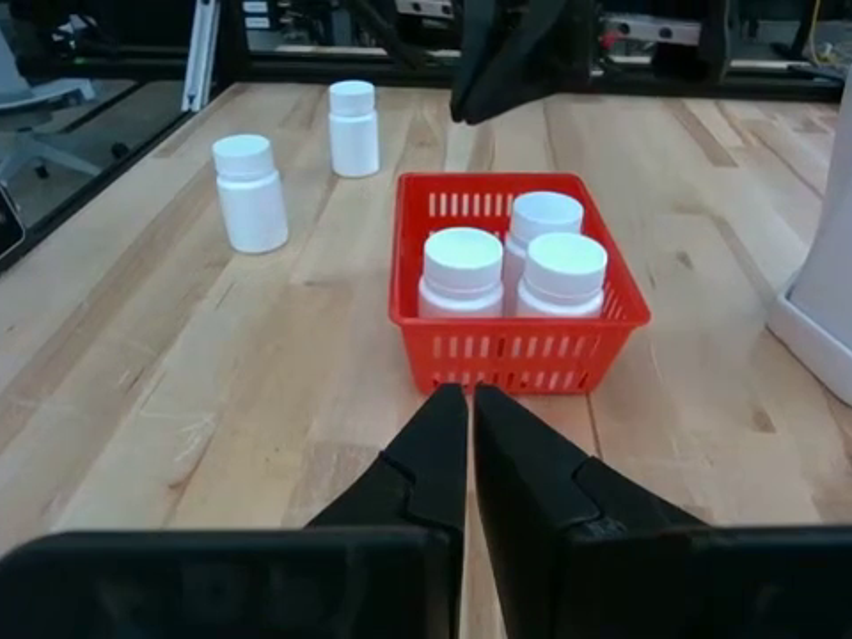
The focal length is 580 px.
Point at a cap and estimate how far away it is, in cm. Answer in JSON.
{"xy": [242, 151], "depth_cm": 35.7}
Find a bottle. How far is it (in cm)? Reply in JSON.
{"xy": [249, 189], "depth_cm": 36.5}
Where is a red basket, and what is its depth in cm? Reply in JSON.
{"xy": [533, 355], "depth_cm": 25.9}
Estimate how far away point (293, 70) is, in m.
0.709
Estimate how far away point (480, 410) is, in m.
0.092
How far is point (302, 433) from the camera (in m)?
0.269
